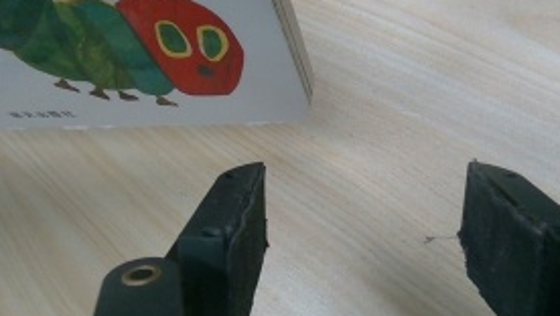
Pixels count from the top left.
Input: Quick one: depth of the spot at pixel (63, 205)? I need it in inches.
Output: around 8.5 inches
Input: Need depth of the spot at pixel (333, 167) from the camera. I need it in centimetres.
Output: around 16.7 centimetres
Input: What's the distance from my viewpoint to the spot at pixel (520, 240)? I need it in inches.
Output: around 2.8 inches
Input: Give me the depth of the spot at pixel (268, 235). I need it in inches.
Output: around 6.6 inches
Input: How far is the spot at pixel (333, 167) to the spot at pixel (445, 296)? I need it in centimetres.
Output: around 6.1 centimetres
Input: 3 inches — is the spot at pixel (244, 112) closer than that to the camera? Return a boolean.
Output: false
